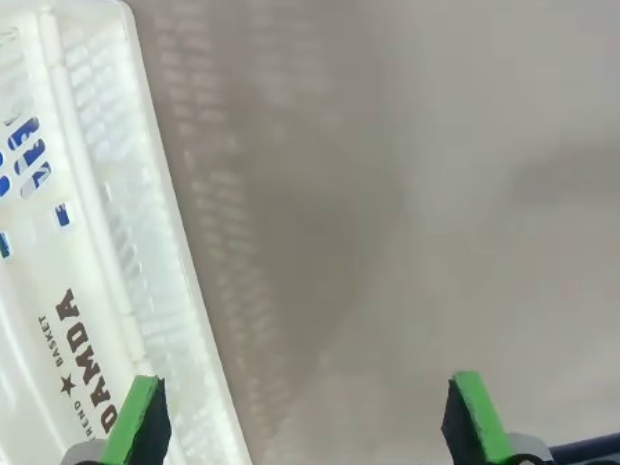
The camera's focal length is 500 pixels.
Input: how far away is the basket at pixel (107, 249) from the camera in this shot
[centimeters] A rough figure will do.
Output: 23 centimeters
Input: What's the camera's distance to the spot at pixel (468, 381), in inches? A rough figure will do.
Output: 5 inches
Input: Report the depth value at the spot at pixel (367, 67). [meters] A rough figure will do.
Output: 0.27 meters
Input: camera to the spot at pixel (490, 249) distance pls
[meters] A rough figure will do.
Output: 0.29 meters
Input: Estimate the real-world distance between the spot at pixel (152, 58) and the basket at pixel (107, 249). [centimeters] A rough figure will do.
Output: 13 centimeters
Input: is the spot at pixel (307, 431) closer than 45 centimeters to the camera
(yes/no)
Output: yes
